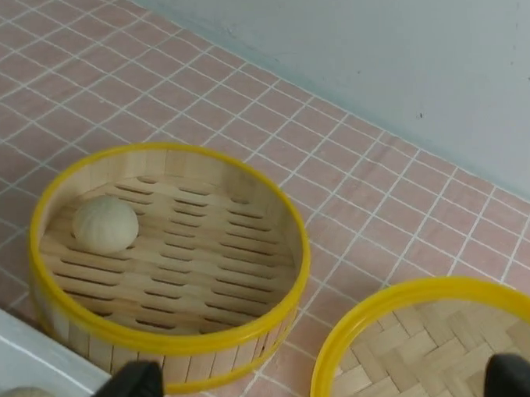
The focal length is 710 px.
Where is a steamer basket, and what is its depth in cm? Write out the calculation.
Pixel: (183, 302)
Endpoints: (33, 215), (295, 310)
Size in the image = √((295 − 33)² + (310 − 215)²) = 279 px
Real size ≈ 22.0 cm
Distance = focal length × real size / size in the image = 710 × 22.0 / 279 = 56.0 cm
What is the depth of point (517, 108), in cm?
76.2
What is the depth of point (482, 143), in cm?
80.7
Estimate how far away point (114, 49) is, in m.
0.853
